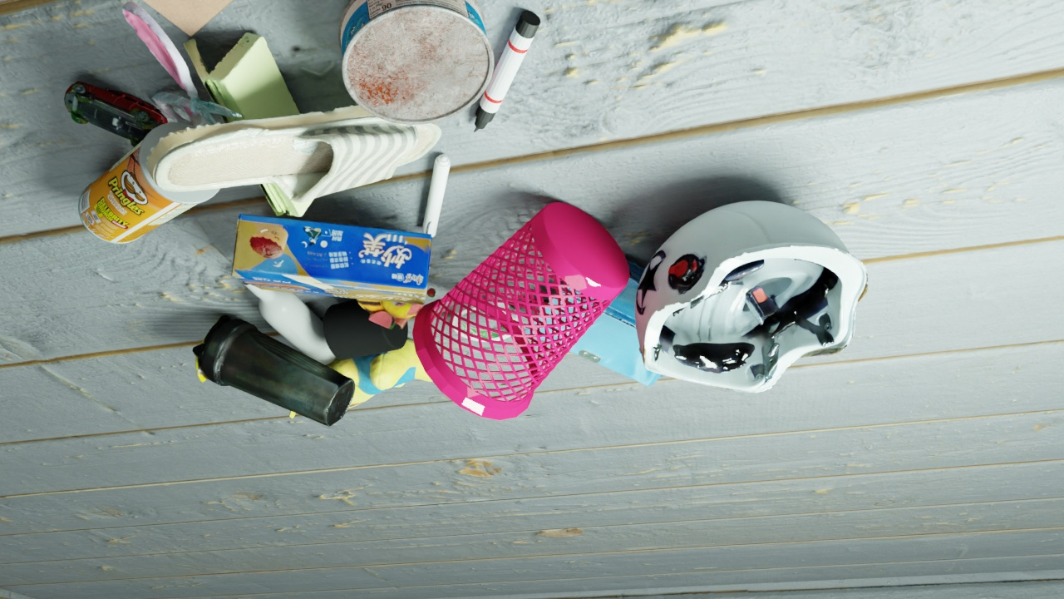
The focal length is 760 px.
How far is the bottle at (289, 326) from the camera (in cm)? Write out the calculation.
Endpoints: (248, 285), (331, 362)
Actual size ≈ 15.6 cm
Size in pixels = √((331 − 248)² + (362 − 285)²) = 113 px
Distance = focal length × actual size / size in pixels = 760 × 15.6 / 113 = 104.9 cm
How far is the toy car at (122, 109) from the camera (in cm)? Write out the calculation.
Endpoints: (72, 84), (167, 122)
Actual size ≈ 10.0 cm
Size in pixels = √((167 − 72)² + (122 − 84)²) = 102 px
Distance = focal length × actual size / size in pixels = 760 × 10.0 / 102 = 74.5 cm
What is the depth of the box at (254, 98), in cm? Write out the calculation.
Endpoints: (193, 39), (281, 216)
Actual size ≈ 19.3 cm
Size in pixels = √((281 − 193)² + (216 − 39)²) = 198 px
Distance = focal length × actual size / size in pixels = 760 × 19.3 / 198 = 74.1 cm
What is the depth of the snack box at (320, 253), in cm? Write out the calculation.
Endpoints: (234, 249), (428, 271)
Actual size ≈ 22.5 cm
Size in pixels = √((428 − 234)² + (271 − 249)²) = 195 px
Distance = focal length × actual size / size in pixels = 760 × 22.5 / 195 = 87.7 cm
